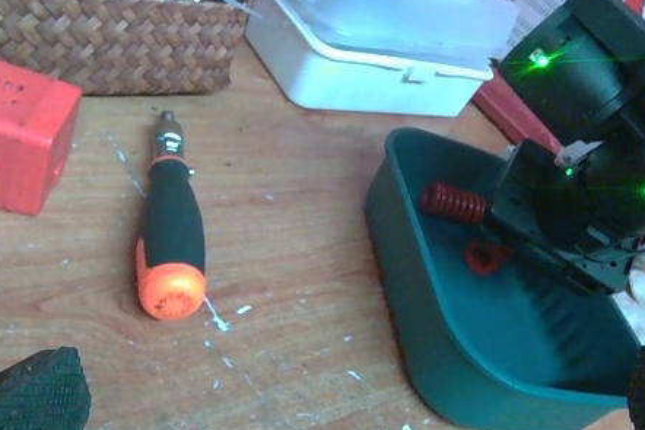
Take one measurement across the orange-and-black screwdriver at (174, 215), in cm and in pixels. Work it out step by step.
Actual size ≈ 3.1 cm
Edges: (145, 215), (200, 215)
Size in the image = 200 − 145 = 55 px
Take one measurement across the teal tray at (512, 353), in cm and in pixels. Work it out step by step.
Actual size ≈ 21.8 cm
Edges: (378, 172), (578, 429)
Size in the image = √((578 − 378)² + (429 − 172)²) = 326 px
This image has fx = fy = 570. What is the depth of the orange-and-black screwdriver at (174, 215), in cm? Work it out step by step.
Depth = focal length × actual size ÷ size in the image = 570 × 3.1 ÷ 55 = 32.1 cm
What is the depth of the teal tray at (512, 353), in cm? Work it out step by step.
Depth = focal length × actual size ÷ size in the image = 570 × 21.8 ÷ 326 = 38.1 cm
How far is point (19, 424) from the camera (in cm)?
7.8
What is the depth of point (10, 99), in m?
0.299
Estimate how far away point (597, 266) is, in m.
0.362
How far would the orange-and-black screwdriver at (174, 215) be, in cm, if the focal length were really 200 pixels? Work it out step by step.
Depth = focal length × actual size ÷ size in the image = 200 × 3.1 ÷ 55 = 11.3 cm
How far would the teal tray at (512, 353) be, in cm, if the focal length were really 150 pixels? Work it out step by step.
Depth = focal length × actual size ÷ size in the image = 150 × 21.8 ÷ 326 = 10.0 cm
